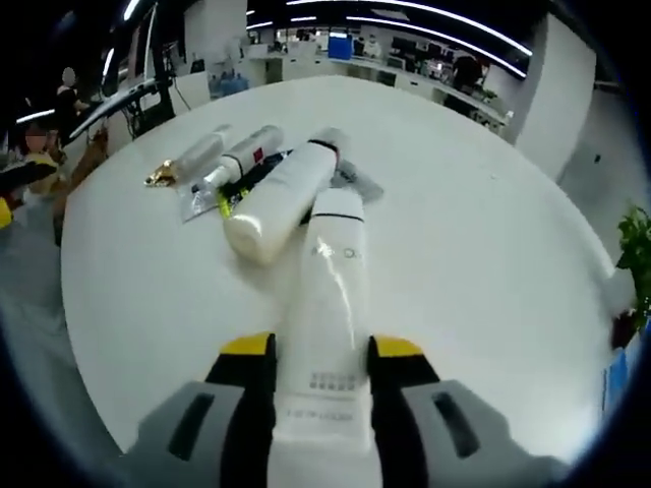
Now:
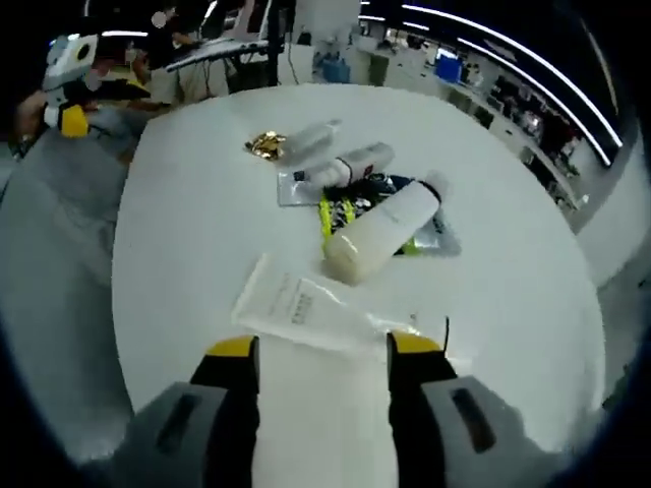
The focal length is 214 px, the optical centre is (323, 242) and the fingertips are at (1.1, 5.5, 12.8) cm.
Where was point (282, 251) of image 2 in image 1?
[195, 262]
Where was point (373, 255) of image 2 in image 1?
[273, 223]
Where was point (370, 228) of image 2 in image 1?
[261, 199]
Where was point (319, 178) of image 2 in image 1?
[211, 180]
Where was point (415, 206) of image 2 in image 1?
[307, 163]
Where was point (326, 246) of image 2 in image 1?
[228, 238]
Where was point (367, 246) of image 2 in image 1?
[263, 217]
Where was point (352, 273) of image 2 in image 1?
[257, 251]
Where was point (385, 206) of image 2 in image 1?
[272, 175]
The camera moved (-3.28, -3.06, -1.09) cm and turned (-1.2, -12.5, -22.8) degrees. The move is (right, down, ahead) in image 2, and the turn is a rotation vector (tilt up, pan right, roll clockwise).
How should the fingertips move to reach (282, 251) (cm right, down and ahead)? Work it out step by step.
In image 1: (195, 262)
Lens distortion: too large to triangulate
Depth ≈ 18.3 cm
Right of the camera = (x - centre x) × depth / focal length = (282 - 323) × 18.3 / 214 = -3.5 cm
Down from the camera = (y - centre y) × depth / focal length = (251 - 242) × 18.3 / 214 = 0.8 cm
From the fingertips = (right, down, depth) - fingertips = (-3.5, 0.8, 18.3) - (1.1, 5.5, 12.8) = (-4.6, -4.7, 5.5) cm
Would the fingertips close on that exact spot? no
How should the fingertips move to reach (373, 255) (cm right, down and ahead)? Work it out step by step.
In image 1: (273, 223)
Lens distortion: small
Corrected for the turn = (273, 223) rotated by (1.2, 12.5, 22.8) degrees = (331, 211)
Shift in y = 211 - 255 = -44 px
Pixels from centre = 211 - 242 = -31 px
Depth = (focal length × move down - pixels from centre × move ahead) / shift = (214 × (-3.06) - (-31) × (-1.09)) / (-44) = (-654.84 - 33.79) / (-44) = -688.63 / (-44) = 15.7 cm
Right of the camera = (x - centre x) × depth / focal length = (373 - 323) × 15.7 / 214 = 3.7 cm
Down from the camera = (y - centre y) × depth / focal length = (255 - 242) × 15.7 / 214 = 1.0 cm
From the fingertips = (right, down, depth) - fingertips = (3.7, 1.0, 15.7) - (1.1, 5.5, 12.8) = (2.6, -4.5, 2.9) cm
Would the fingertips close on that exact spot? no
